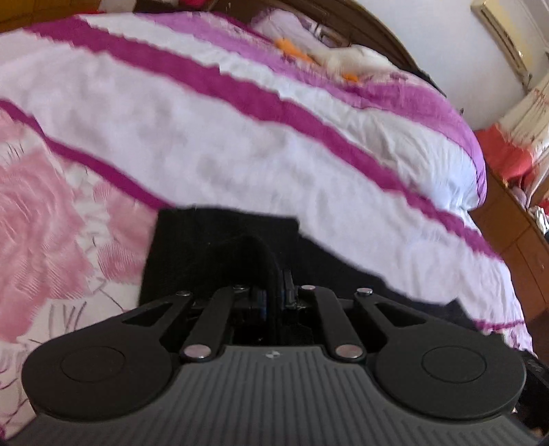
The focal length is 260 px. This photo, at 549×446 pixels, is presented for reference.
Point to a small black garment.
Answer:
[219, 254]

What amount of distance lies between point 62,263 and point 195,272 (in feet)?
0.248

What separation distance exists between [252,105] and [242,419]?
0.386 meters

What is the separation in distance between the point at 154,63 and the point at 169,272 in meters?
0.366

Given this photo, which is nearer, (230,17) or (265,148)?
(265,148)

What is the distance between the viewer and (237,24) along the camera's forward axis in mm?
1185

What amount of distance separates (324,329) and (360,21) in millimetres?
2064

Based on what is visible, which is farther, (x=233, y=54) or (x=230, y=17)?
(x=230, y=17)

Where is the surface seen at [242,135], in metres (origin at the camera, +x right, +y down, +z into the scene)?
(-0.035, -0.089, 0.276)

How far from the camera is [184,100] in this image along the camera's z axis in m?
0.268

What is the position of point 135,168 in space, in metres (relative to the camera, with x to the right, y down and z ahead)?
(-0.105, -0.035, 0.172)

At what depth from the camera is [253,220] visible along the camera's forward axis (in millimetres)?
185

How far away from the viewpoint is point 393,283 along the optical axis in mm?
237

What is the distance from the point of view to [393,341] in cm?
6.0

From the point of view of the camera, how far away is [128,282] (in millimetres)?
118

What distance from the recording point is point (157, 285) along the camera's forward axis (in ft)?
0.411

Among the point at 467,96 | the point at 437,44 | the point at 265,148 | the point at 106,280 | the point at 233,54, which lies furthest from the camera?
the point at 467,96

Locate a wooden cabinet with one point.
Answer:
(515, 247)

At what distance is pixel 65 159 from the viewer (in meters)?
0.139
